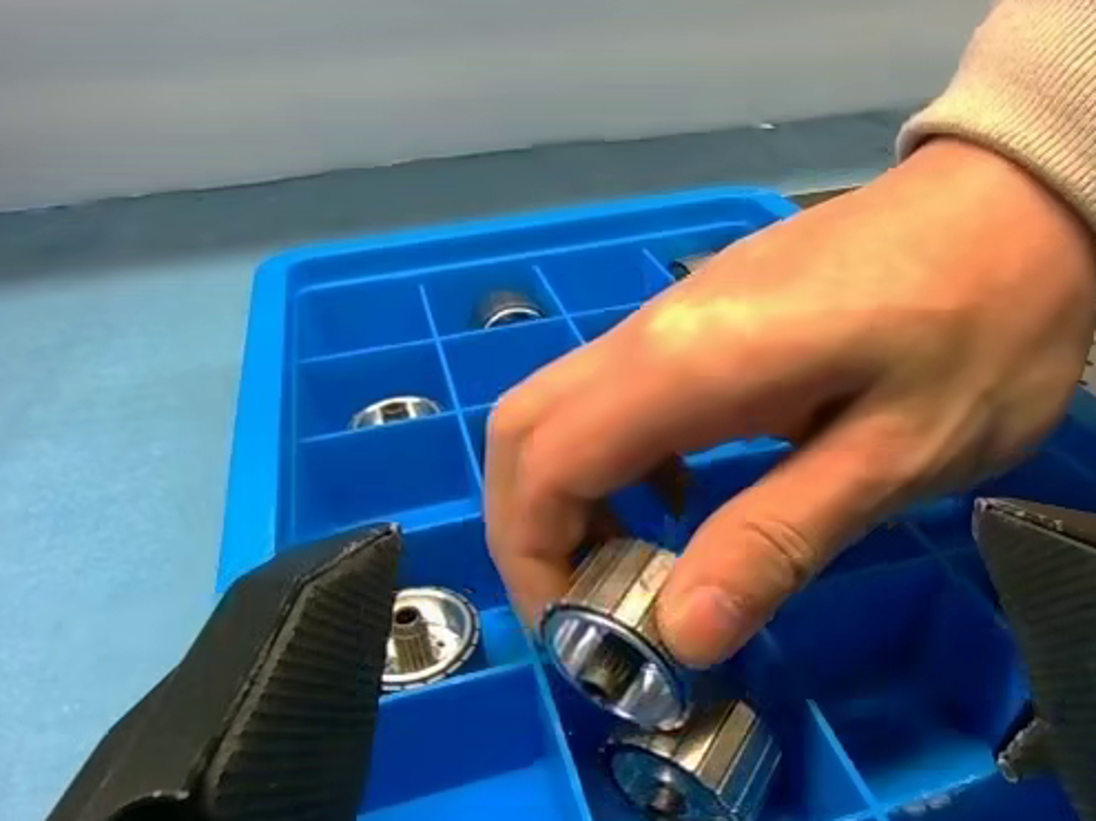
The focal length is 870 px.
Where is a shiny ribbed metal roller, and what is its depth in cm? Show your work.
Position in the image: (601, 638)
Edge pixels: (602, 545), (623, 718)
Size in pixels = √((623 − 602)² + (718 − 545)²) = 174 px
True size ≈ 3.6 cm
Depth = focal length × true size / size in pixels = 870 × 3.6 / 174 = 18.0 cm
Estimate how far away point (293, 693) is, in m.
0.073
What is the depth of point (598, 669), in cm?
17.9
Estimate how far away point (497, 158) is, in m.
0.626
